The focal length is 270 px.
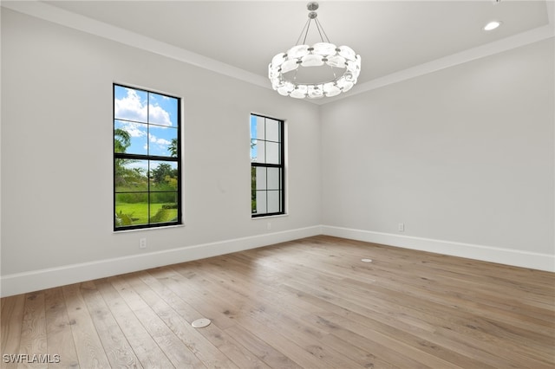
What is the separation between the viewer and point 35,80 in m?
2.64

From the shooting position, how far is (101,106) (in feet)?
9.84

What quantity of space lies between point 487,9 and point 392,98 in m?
1.75

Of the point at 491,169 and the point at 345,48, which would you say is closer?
the point at 345,48

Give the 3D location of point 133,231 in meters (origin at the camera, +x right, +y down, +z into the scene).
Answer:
(-1.73, 0.56, 3.21)

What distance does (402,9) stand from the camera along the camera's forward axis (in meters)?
2.77

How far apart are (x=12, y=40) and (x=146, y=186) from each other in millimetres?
1845

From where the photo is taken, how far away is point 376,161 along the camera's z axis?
4695 mm

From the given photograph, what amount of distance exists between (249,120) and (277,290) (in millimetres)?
2743

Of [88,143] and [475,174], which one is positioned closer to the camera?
[88,143]

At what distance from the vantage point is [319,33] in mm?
3148

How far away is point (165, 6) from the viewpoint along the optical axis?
8.92 feet

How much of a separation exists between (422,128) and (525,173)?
4.54 feet

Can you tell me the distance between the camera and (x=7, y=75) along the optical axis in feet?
8.24

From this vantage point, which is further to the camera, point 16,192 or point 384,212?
point 384,212

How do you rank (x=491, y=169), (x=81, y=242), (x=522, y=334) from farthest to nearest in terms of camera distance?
(x=491, y=169) > (x=81, y=242) > (x=522, y=334)

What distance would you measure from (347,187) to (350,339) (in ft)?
11.7

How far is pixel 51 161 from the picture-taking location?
271 centimetres

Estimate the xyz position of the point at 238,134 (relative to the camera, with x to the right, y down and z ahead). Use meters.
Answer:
(-0.61, -0.79, 4.23)

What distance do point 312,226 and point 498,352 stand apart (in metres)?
3.83

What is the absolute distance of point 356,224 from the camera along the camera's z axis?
4949 mm

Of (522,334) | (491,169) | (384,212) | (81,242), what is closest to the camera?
(522,334)

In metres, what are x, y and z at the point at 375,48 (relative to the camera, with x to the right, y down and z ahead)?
(1.31, -1.81, 3.57)
